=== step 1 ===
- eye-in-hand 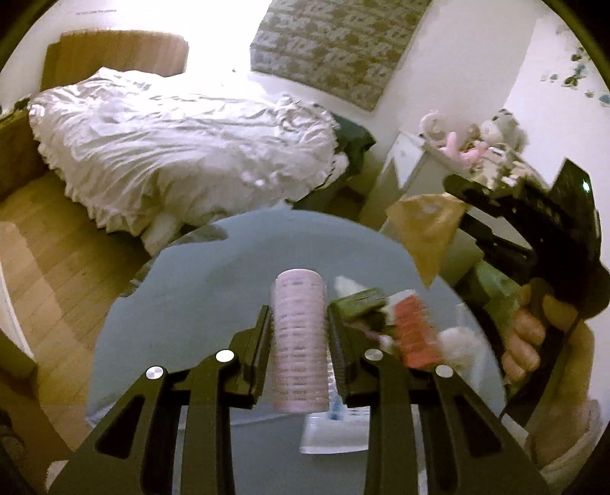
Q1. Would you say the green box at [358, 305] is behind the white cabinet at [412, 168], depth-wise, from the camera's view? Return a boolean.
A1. false

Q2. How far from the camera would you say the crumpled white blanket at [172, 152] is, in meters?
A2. 0.436 m

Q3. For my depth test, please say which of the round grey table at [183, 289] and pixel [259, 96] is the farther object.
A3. pixel [259, 96]

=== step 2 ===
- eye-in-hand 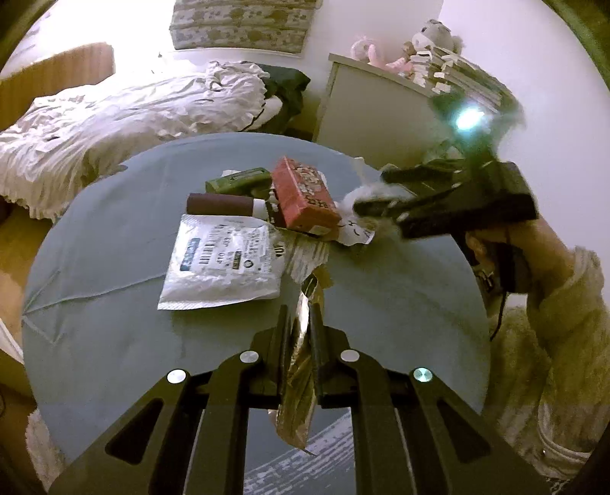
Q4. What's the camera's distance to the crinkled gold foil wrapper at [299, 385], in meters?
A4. 0.090 m

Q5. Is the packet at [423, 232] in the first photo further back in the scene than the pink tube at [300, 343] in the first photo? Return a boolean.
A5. true

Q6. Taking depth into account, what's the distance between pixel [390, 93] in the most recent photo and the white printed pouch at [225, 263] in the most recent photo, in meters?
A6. 0.704 m

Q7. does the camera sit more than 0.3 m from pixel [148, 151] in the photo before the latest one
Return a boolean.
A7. true

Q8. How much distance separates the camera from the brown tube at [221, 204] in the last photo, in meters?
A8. 0.225 m

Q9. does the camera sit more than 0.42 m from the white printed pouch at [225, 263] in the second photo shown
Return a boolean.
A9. false

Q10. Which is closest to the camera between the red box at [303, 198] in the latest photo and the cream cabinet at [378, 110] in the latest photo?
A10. the red box

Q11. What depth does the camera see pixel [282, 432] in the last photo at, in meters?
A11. 0.082 m

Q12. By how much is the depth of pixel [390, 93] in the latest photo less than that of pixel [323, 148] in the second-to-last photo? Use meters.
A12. 0.454 m

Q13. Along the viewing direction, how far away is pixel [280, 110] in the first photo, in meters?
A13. 1.322 m

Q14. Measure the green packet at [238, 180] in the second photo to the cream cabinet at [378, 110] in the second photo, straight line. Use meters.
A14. 0.586 m

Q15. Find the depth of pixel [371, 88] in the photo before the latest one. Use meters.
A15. 1.387 m

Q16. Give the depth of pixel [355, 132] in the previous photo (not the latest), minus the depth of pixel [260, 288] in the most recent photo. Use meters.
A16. 1.255 m

